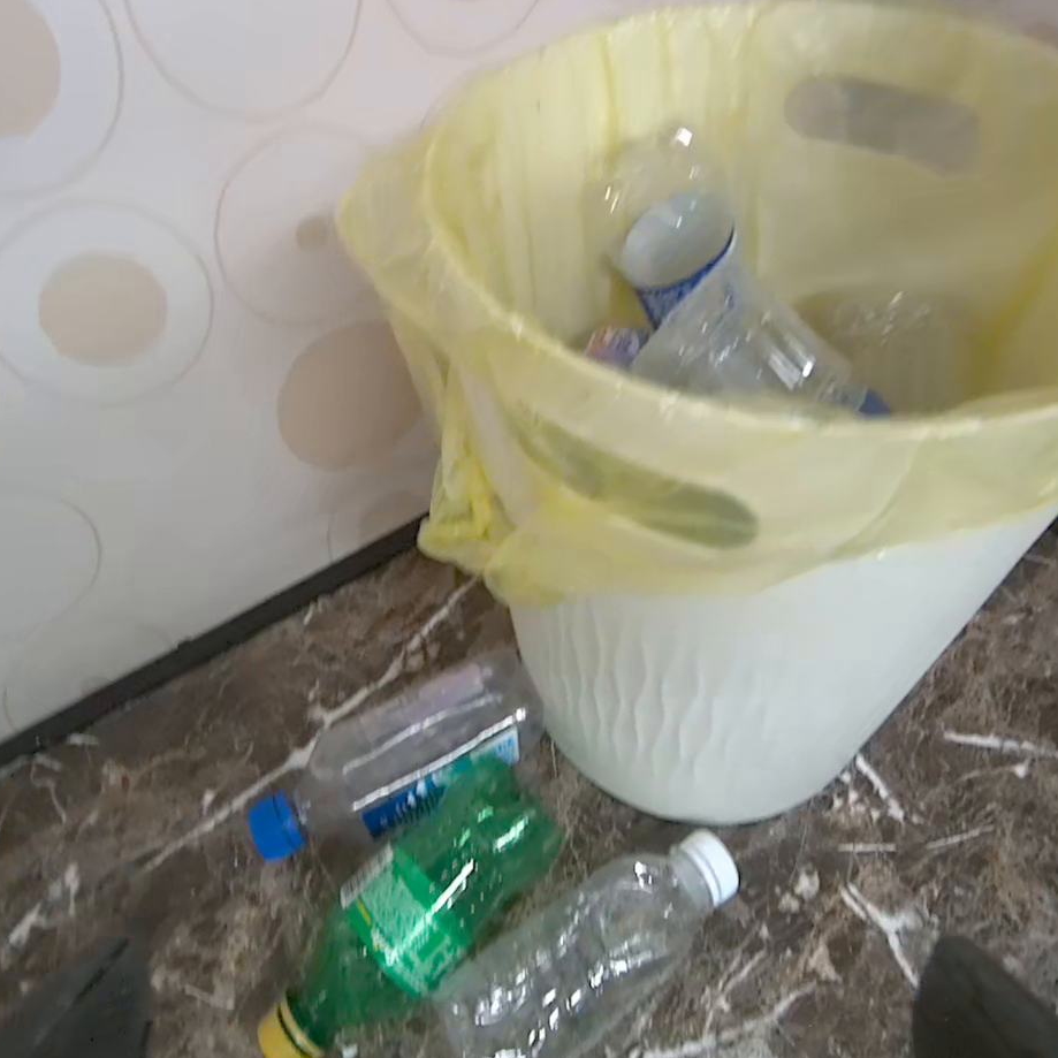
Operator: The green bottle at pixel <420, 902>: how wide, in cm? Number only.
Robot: 6
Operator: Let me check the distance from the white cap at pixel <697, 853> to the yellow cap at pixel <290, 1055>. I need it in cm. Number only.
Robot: 21
